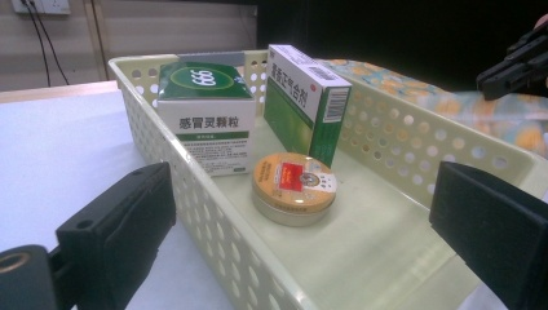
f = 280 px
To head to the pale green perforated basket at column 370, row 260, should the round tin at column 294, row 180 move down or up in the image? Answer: down
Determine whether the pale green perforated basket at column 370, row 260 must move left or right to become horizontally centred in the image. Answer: left
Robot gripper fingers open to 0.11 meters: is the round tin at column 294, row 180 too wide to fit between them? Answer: no
